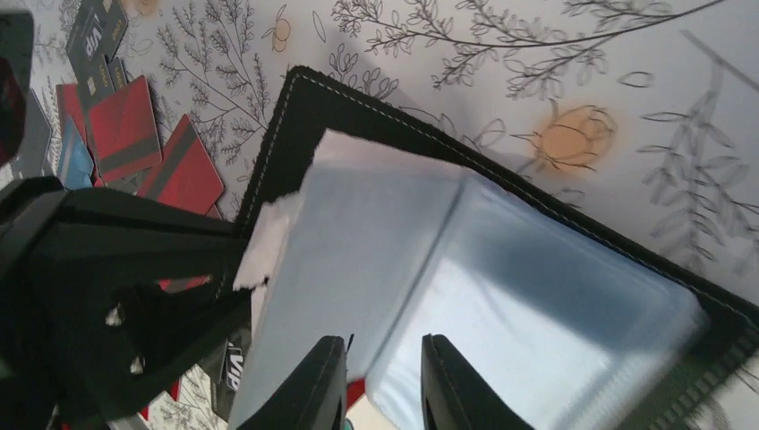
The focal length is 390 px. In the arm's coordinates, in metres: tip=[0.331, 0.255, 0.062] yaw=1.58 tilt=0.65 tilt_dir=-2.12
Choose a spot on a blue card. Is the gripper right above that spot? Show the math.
Blue card: at (74, 163)
Spot straight below the gripper: (450, 310)
Error right in the image ≈ -0.333 m
Error up in the image ≈ 0.056 m
Image right, in the arm's axes = (cos(yaw), sin(yaw)) = (cos(1.58), sin(1.58)) = (-0.009, 1.000)
Image up, in the arm's axes = (-sin(yaw), cos(yaw)) = (-1.000, -0.009)
Move = error right · image right + error up · image up = -0.333 · (-0.009, 1.000) + 0.056 · (-1.000, -0.009) = (-0.053, -0.334) m
New position = tip + move = (0.331, 0.255) + (-0.053, -0.334) = (0.278, -0.079) m
Length of the move = √((-0.053)² + (-0.334)²) = 0.338 m
Lined up (within 0.02 m)? 0.338 ≥ 0.02, so no
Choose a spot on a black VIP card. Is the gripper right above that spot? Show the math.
Black VIP card: at (117, 64)
Spot straight below the gripper: (450, 310)
Error right in the image ≈ -0.240 m
Error up in the image ≈ 0.118 m
Image right, in the arm's axes = (cos(yaw), sin(yaw)) = (cos(1.58), sin(1.58)) = (-0.009, 1.000)
Image up, in the arm's axes = (-sin(yaw), cos(yaw)) = (-1.000, -0.009)
Move = error right · image right + error up · image up = -0.240 · (-0.009, 1.000) + 0.118 · (-1.000, -0.009) = (-0.116, -0.241) m
New position = tip + move = (0.331, 0.255) + (-0.116, -0.241) = (0.215, 0.014) m
Length of the move = √((-0.116)² + (-0.241)²) = 0.267 m
Lined up (within 0.02 m)? 0.267 ≥ 0.02, so no
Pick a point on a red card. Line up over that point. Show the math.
Red card: at (124, 133)
Spot straight below the gripper: (450, 310)
Error right in the image ≈ -0.237 m
Error up in the image ≈ 0.073 m
Image right, in the arm's axes = (cos(yaw), sin(yaw)) = (cos(1.58), sin(1.58)) = (-0.009, 1.000)
Image up, in the arm's axes = (-sin(yaw), cos(yaw)) = (-1.000, -0.009)
Move = error right · image right + error up · image up = -0.237 · (-0.009, 1.000) + 0.073 · (-1.000, -0.009) = (-0.071, -0.238) m
New position = tip + move = (0.331, 0.255) + (-0.071, -0.238) = (0.260, 0.017) m
Length of the move = √((-0.071)² + (-0.238)²) = 0.248 m
Already lined up (within 0.02 m)? 0.248 ≥ 0.02, so no
